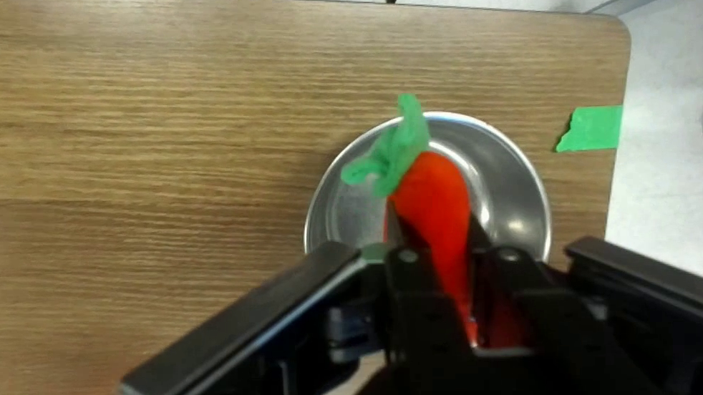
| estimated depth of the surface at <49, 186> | 0.28 meters. |
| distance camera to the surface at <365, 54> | 0.29 meters. |
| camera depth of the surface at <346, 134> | 0.29 meters. |
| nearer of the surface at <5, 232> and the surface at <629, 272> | The surface at <629, 272>. |
